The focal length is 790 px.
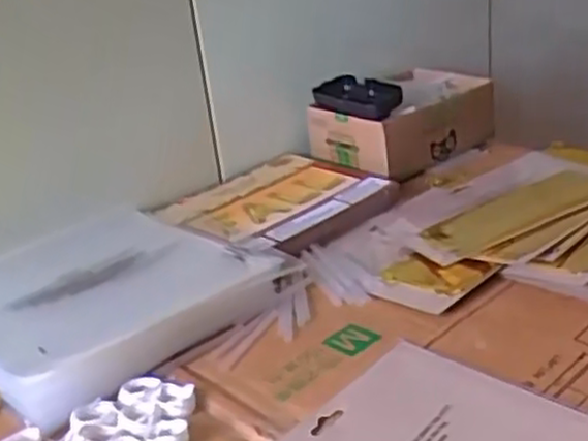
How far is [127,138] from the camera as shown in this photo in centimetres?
79.2

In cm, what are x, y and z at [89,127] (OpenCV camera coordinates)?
(-19.3, -8.8, 77.2)

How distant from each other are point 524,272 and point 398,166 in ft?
0.843

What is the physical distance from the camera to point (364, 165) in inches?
34.25

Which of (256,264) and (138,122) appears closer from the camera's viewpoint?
(256,264)

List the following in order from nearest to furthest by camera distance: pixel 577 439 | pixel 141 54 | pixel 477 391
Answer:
1. pixel 577 439
2. pixel 477 391
3. pixel 141 54

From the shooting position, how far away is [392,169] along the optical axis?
846mm

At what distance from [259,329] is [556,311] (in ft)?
0.749

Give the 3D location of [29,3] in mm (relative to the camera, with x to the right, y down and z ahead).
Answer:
(-224, -185, 695)

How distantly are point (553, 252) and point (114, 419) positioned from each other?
35.7cm

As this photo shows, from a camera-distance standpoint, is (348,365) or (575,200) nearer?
(348,365)

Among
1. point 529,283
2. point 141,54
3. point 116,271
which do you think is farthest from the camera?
point 141,54

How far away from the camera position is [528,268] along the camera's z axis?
0.624 metres

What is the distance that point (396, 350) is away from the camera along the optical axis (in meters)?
0.564

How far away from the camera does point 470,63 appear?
2.794 metres

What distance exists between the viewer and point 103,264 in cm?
71.3

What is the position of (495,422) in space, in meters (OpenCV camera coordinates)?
(0.126, 0.127, 0.489)

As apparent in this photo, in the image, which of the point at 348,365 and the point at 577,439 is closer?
the point at 577,439

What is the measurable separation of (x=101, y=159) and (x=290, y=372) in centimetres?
33.0

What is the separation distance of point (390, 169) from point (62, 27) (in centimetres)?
35.2

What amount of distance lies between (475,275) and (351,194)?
0.194 metres

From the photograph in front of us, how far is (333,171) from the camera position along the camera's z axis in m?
0.886

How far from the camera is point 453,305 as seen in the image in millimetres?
605
